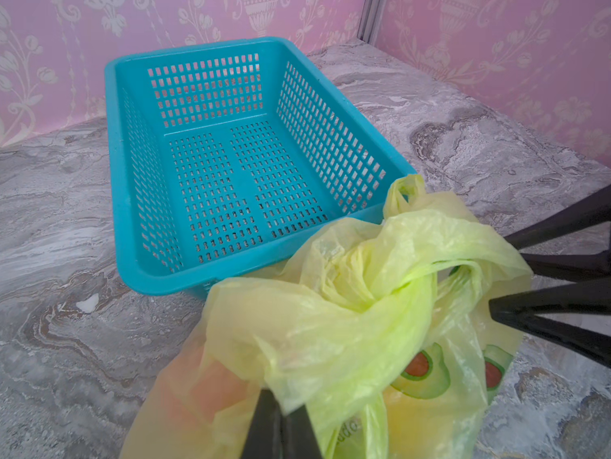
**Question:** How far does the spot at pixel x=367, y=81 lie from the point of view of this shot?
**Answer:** From the lens, the spot at pixel x=367, y=81 is about 58.7 centimetres away.

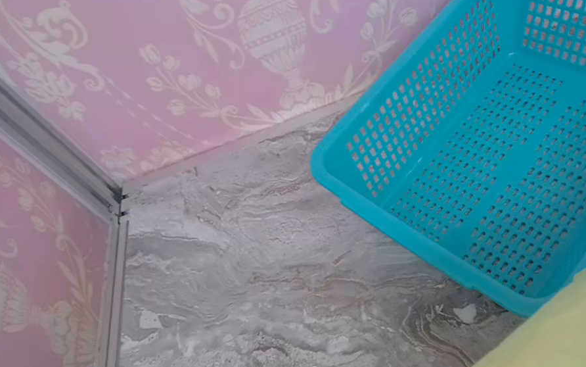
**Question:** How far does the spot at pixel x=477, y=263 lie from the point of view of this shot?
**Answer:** From the lens, the spot at pixel x=477, y=263 is about 41.7 centimetres away.

